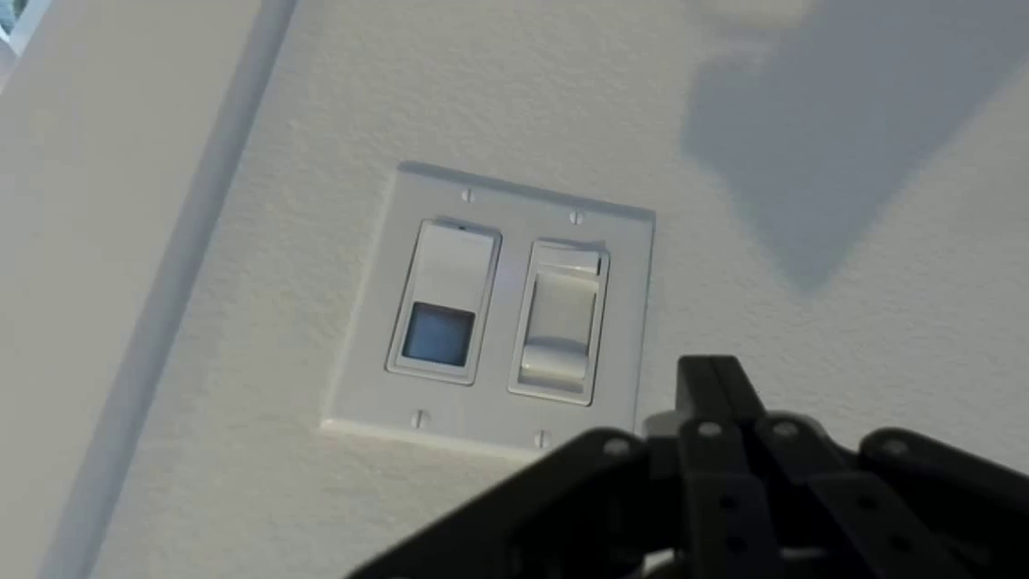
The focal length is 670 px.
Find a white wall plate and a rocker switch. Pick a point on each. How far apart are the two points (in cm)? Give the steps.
White wall plate: at (505, 299), depth: about 26.7 cm
Rocker switch: at (450, 263), depth: about 26.9 cm
Offset across the image: about 2.7 cm
Depth offset = 26.9 - 26.7 = 0.2 cm
Total distance = sqrt(offset across the image^2 + depth offset^2) = sqrt(2.7^2 + 0.2^2) = 2.7 cm
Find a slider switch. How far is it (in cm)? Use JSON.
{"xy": [562, 313], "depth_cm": 27.0}
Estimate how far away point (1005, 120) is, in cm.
37.1
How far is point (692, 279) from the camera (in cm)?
29.4
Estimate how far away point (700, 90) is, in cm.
33.5
